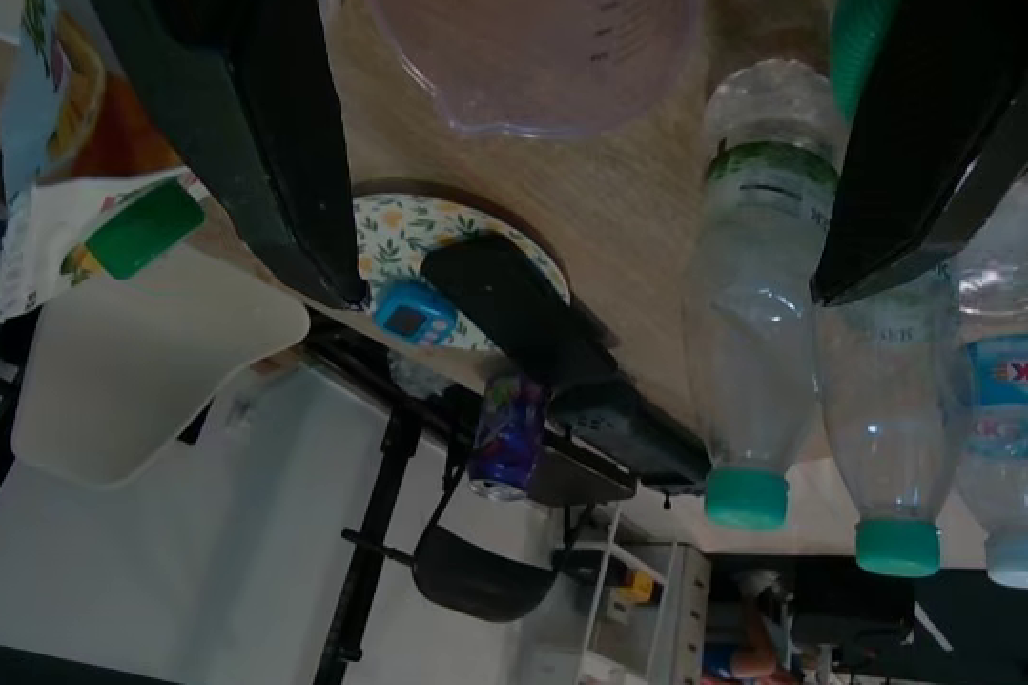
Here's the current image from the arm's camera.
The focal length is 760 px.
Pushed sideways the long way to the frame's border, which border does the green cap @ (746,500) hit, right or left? left
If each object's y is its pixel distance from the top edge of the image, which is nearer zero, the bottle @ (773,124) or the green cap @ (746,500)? the bottle
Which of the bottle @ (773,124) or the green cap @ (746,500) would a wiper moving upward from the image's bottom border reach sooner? the green cap
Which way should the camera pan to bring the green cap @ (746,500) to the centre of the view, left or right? right
